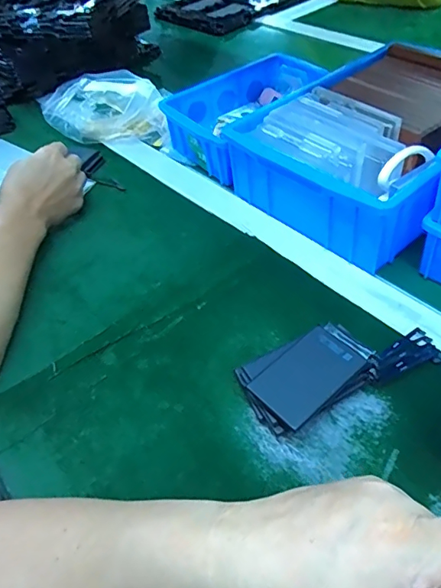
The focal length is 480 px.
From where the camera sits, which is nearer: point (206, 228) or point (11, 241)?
point (11, 241)

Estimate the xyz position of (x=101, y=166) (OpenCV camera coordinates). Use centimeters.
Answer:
(-15.3, -16.4, 61.7)

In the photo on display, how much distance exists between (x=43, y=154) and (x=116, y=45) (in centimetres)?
45.6

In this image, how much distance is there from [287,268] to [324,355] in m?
0.132

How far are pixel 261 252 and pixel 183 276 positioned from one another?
0.081 metres

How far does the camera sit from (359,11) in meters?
0.982

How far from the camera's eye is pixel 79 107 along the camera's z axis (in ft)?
2.251

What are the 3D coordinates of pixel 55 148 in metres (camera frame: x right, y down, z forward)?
(-0.172, -0.151, 0.501)

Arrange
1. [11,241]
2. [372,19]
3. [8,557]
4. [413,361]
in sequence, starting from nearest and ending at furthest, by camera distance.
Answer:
[8,557]
[413,361]
[11,241]
[372,19]

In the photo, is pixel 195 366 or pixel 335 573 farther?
pixel 195 366

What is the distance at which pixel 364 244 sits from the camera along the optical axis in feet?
1.386

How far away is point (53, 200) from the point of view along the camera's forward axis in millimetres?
492

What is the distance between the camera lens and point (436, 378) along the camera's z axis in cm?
35.9

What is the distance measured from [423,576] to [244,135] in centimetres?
42.6

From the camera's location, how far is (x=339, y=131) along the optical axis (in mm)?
467

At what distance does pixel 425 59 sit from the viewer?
0.604m

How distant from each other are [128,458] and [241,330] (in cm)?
13.8

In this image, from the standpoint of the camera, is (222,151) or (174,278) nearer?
(174,278)

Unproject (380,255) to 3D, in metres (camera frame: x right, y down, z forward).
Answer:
(0.143, -0.035, 0.426)

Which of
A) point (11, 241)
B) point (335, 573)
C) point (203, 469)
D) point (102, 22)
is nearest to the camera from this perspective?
point (335, 573)

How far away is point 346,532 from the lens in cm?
17.5

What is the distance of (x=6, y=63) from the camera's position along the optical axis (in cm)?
72.4

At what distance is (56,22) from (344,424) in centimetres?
73.8
